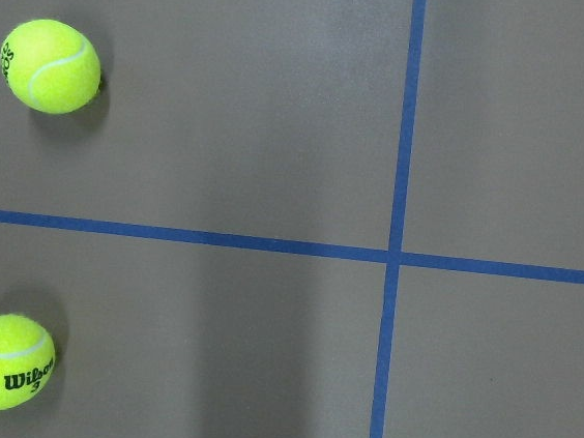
What is the distance between the spot at pixel (563, 35) and the spot at pixel (196, 3), measured point to point?
A: 6.8 centimeters
B: 29.4 centimeters
C: 11.1 centimeters
D: 18.1 centimeters
B
Now find how far the spot at pixel (583, 82) is from the spot at pixel (400, 163).
A: 15.3 centimeters
B: 30.9 centimeters
A
Estimate depth: the spot at pixel (563, 35).
A: 70.9 centimeters
B: 36.3 centimeters
B
Quick one: depth of the spot at pixel (583, 82)?
A: 70.8 centimeters
B: 36.0 centimeters
C: 50.5 centimeters
B
how far away is the spot at pixel (129, 24) from the spot at pixel (195, 280)
A: 39.3 centimeters
B: 21.9 centimeters
B
